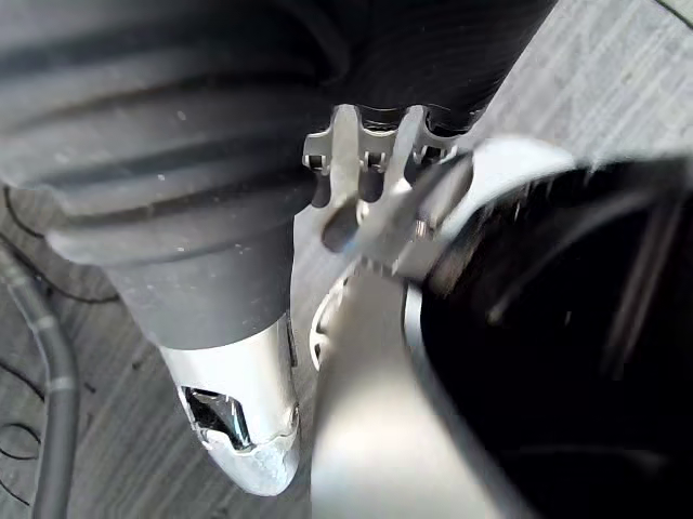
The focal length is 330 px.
<question>Is the separation between the surface at <322, 237> and the camera under 1000mm?
[A] Yes
[B] No</question>
<answer>A</answer>
<question>Under 50mm from the camera, the surface at <447, 418>?
[A] Yes
[B] No</question>
<answer>B</answer>
<question>Let me know the depth of the surface at <654, 138>.
[A] 558mm
[B] 328mm
[C] 193mm</question>
<answer>A</answer>
<question>What's the depth of the surface at <370, 425> in this frame?
[A] 44mm
[B] 80mm
[C] 25mm
[D] 144mm</question>
<answer>B</answer>
